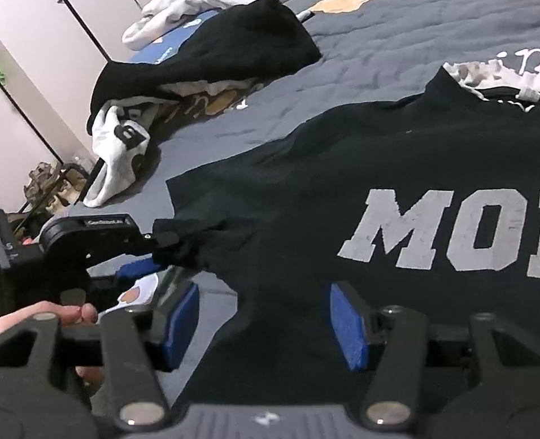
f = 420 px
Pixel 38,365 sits 65 mm from the camera.
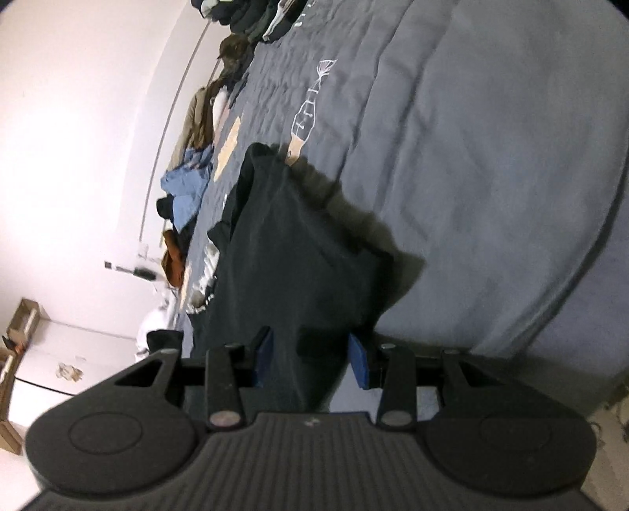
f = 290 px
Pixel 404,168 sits 133 mm from the camera.
